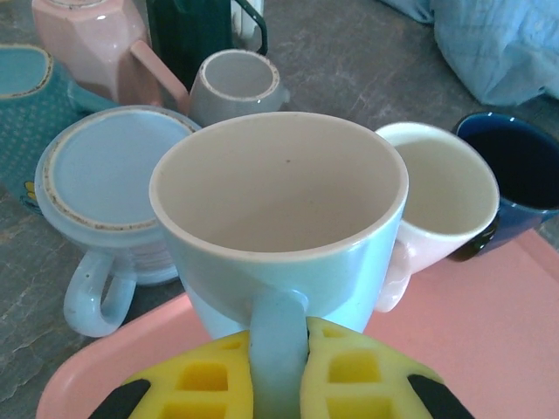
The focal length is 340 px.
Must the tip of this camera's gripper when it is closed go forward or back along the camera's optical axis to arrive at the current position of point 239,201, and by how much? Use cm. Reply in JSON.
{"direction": "forward", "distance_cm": 5.2}

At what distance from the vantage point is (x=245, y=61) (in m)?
0.23

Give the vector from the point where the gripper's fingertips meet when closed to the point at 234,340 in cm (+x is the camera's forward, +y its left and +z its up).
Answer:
(-1.4, 1.1, 0.5)

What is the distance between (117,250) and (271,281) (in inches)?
4.79

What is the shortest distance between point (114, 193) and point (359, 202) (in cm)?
13.3

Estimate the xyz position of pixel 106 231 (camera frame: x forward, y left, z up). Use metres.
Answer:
(0.173, 0.085, -0.011)

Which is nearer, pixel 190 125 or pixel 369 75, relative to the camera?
pixel 190 125

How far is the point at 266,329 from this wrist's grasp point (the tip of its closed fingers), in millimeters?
19

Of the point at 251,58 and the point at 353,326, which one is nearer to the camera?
the point at 353,326

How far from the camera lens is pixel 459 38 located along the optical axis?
1.303 ft

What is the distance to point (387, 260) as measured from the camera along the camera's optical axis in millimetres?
108

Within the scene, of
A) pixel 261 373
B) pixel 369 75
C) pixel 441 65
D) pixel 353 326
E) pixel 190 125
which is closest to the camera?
pixel 261 373

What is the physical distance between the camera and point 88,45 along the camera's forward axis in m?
0.23

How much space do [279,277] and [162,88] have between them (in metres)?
0.27

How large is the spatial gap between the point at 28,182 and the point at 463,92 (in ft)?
1.48

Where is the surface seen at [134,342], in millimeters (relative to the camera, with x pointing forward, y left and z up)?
(220, 90, -85)

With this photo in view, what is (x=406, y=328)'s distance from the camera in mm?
249

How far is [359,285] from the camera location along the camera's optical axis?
98 millimetres

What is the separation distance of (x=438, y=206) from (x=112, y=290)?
0.718ft

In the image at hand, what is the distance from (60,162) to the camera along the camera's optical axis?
19.2cm

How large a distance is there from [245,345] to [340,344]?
2.1cm

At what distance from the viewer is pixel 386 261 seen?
4.22 inches

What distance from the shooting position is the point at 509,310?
0.27m

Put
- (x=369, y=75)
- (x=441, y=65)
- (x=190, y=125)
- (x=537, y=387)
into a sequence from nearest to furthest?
(x=190, y=125) → (x=537, y=387) → (x=369, y=75) → (x=441, y=65)

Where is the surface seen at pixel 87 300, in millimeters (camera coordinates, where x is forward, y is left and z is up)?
(172, 95, -46)

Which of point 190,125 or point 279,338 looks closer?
point 279,338

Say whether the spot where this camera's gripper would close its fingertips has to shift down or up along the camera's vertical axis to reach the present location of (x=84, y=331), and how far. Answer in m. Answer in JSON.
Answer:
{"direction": "down", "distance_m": 0.030}
